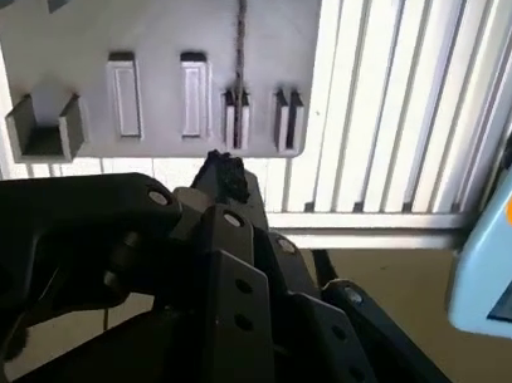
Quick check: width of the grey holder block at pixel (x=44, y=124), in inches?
1.9 inches
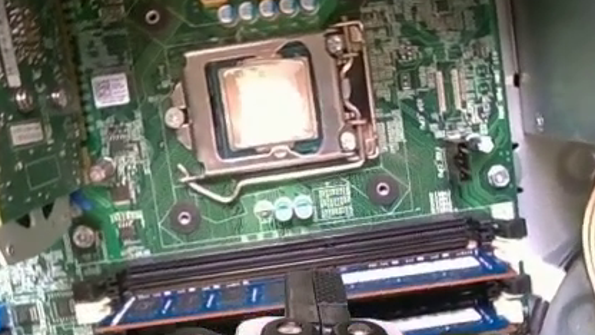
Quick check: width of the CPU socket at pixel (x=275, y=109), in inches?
2.0 inches
